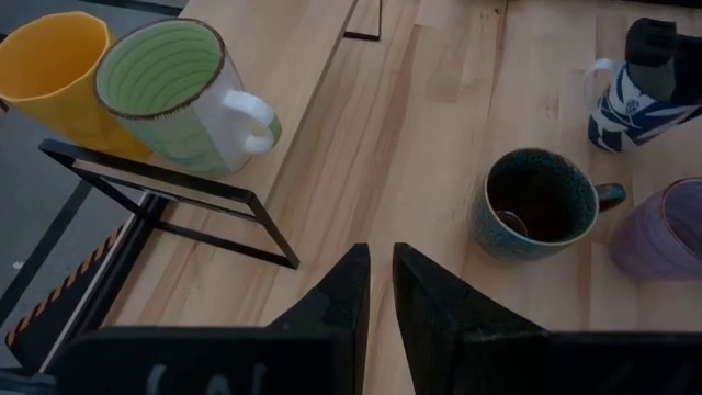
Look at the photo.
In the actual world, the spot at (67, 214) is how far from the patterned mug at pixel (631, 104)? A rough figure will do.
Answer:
184 cm
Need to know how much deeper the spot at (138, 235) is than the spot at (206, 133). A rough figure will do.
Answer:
20 cm
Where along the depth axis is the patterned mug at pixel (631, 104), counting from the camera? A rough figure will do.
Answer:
38 cm
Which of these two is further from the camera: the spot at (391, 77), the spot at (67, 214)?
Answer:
The spot at (67, 214)
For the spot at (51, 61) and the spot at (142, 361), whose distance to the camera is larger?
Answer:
The spot at (51, 61)
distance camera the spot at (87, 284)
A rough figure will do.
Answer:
132 cm
